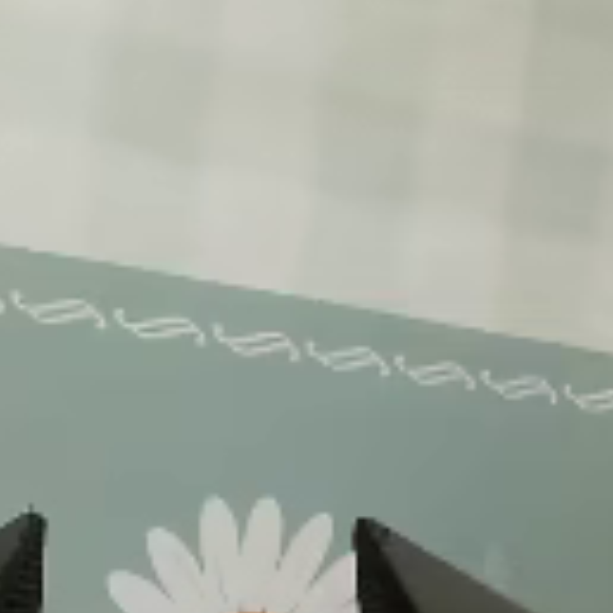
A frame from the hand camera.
- Compute the depth of the spot at [121, 121] in camera coordinates. Reply in plain English.
- The range from the camera to the spot at [121, 121] is 386mm.
- how far away is the spot at [244, 425] from the spot at [582, 197]
Reply in plain English.
- In the real scene, the spot at [582, 197] and the spot at [244, 425] are separated by 160mm, point to point.
- Work out how far the spot at [301, 45] is from the camera's viewpoint. Reply in plain English.
- The depth at the spot at [301, 45] is 412mm.
- In this picture, how far from the camera is the spot at [582, 197]? Reply in plain English.
- The estimated depth of the spot at [582, 197] from the camera is 446mm.
